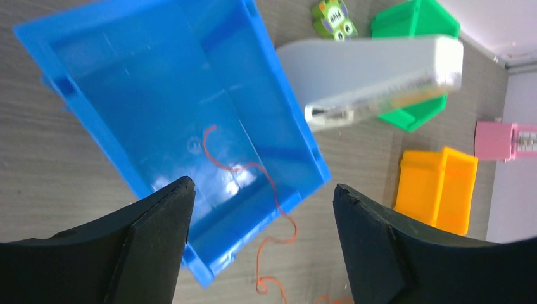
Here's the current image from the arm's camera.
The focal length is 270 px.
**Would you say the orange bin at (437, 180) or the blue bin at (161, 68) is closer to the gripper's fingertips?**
The blue bin

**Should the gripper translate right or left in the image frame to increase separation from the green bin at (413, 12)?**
Left

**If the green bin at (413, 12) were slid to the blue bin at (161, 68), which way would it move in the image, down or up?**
Down

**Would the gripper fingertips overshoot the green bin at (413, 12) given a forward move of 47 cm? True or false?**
True

